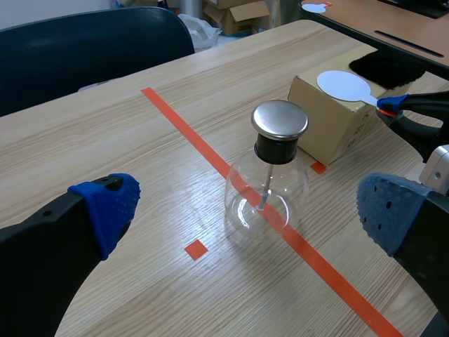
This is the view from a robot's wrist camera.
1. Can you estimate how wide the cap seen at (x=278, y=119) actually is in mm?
48 mm
